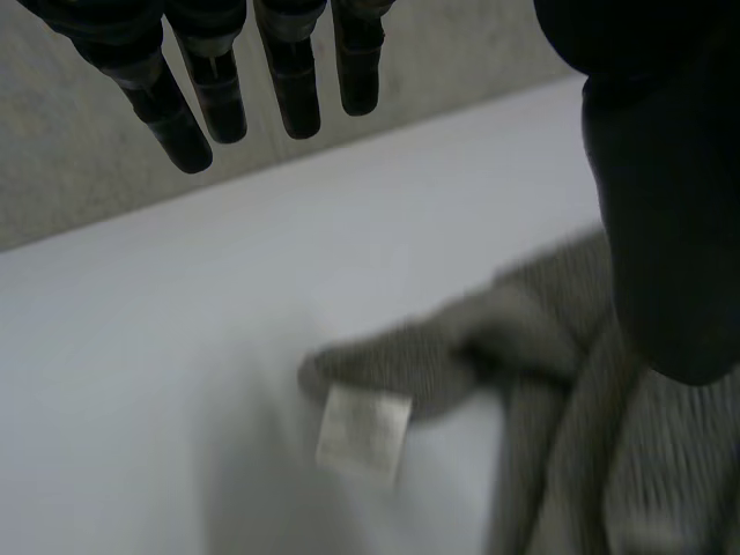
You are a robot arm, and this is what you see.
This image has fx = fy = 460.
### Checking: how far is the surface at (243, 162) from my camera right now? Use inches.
It's about 27.5 inches away.

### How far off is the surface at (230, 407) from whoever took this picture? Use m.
The surface at (230, 407) sits about 0.346 metres away.

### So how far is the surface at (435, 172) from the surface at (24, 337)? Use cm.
The distance is about 51.2 centimetres.

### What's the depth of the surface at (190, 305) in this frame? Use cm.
Approximately 45.1 centimetres.

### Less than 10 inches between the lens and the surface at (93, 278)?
no

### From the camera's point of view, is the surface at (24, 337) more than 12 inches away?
yes

